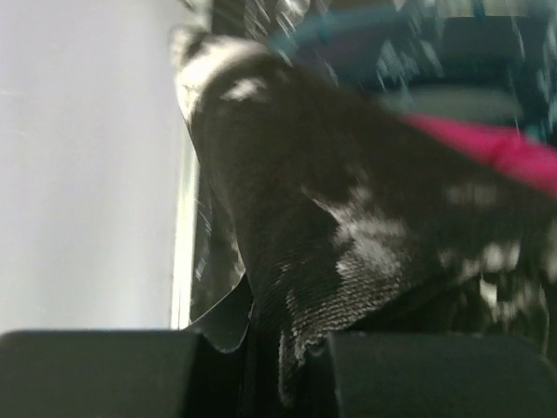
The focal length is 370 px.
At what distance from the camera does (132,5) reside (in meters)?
0.44

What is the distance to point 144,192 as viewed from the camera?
0.49m

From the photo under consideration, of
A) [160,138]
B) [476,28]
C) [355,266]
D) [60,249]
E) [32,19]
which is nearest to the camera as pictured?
[355,266]

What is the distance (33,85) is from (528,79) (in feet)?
1.44

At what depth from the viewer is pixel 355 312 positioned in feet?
0.24

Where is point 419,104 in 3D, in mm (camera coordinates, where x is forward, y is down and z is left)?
(297, -86, -116)

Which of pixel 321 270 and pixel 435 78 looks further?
pixel 435 78

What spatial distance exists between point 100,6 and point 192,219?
26.0 centimetres

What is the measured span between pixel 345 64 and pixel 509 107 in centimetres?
14.1

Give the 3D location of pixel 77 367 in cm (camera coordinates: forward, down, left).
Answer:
(3.1, 1.4, 1.7)

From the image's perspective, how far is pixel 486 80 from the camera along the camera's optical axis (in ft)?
0.88

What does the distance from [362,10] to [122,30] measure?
0.28 meters

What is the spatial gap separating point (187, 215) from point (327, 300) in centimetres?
41.4

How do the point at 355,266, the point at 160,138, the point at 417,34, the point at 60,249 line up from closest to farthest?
the point at 355,266 → the point at 417,34 → the point at 60,249 → the point at 160,138

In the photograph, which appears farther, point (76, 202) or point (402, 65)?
point (76, 202)

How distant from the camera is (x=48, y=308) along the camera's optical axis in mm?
413

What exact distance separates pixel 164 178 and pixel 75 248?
0.482 feet

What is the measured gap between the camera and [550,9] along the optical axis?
0.25 meters

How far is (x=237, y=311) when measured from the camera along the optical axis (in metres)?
0.09

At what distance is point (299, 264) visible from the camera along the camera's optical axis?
82 millimetres

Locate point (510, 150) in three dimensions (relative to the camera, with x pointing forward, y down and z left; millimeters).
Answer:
(208, -34, -135)

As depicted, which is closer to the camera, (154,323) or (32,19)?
(32,19)

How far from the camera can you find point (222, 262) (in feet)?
1.42
